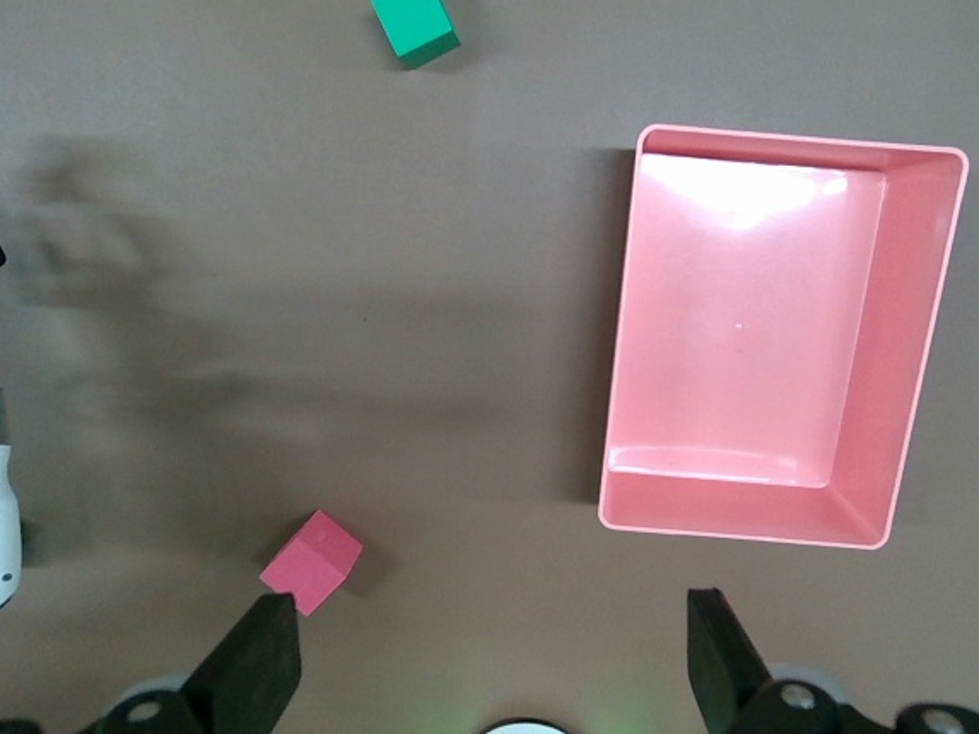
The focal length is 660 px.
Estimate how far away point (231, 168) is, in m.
0.591
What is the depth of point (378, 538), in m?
0.671
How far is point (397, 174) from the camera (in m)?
0.587
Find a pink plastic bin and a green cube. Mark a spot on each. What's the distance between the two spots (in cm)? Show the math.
Pink plastic bin: at (785, 263), depth ≈ 59.2 cm
Green cube: at (409, 7), depth ≈ 50.7 cm
Gap in the image plane ≈ 37.1 cm
Depth gap = 59.2 - 50.7 = 8.5 cm
Distance = √(gap in the image plane² + depth gap²) = √(37.1² + 8.5²) = 38.1 cm
